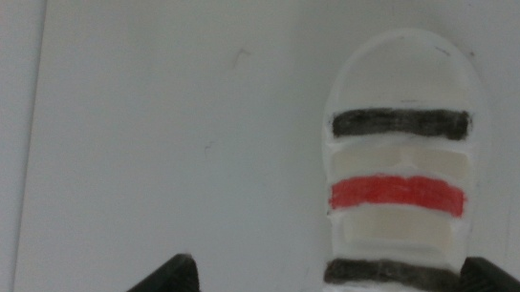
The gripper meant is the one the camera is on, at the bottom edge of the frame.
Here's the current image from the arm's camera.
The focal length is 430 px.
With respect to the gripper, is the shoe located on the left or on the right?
right

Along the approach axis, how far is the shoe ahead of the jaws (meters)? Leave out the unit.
0.013

